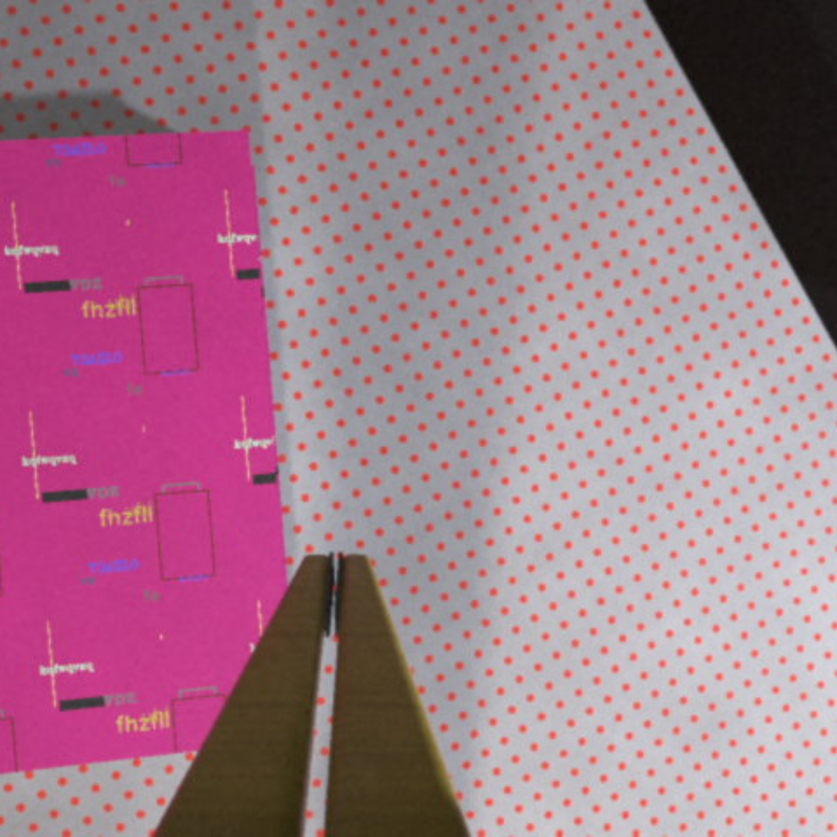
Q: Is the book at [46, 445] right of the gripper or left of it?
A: I'd say left.
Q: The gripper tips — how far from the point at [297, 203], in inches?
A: Something like 6.9 in.
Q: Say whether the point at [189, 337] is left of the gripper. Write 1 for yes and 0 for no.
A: 1
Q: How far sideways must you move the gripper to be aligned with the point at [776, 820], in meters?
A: It comes to 0.188 m right.
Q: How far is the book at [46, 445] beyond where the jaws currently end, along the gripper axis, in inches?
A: 3.2 in from the fingertips.
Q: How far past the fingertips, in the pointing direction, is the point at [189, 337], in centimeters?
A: Approximately 10.2 cm.
